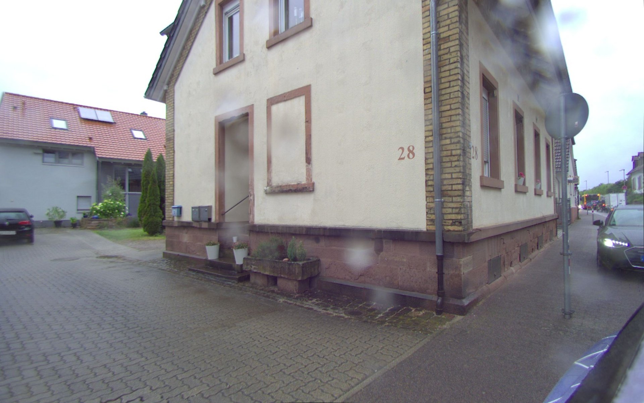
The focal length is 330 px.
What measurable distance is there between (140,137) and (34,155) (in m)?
10.0

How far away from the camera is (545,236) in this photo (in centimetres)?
1057

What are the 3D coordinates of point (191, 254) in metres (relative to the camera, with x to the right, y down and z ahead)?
(-3.64, 1.57, 9.58)

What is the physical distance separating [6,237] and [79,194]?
12196 millimetres

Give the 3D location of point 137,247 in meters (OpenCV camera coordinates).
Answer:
(-7.33, 1.93, 13.56)

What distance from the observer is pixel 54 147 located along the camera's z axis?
2379cm

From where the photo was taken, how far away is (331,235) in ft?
20.3

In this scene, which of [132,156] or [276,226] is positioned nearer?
[276,226]

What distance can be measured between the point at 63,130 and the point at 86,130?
1486 millimetres

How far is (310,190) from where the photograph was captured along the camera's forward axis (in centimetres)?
664

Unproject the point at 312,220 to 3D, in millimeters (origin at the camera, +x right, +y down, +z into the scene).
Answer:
(-104, 423, 6558)

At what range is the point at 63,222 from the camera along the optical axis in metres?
24.0

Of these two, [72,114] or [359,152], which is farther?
[72,114]

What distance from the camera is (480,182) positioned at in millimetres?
5399

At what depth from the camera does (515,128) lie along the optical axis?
7.71m

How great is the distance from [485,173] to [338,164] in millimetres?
2506

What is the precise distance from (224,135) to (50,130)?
75.5ft

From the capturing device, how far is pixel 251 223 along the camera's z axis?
771 cm

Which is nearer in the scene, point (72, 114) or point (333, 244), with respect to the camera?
point (333, 244)

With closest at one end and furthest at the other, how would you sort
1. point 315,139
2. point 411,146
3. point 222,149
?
1. point 411,146
2. point 315,139
3. point 222,149

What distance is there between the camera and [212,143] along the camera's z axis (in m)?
8.98

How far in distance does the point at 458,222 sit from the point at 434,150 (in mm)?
1060

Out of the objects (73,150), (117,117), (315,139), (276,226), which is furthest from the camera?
(117,117)
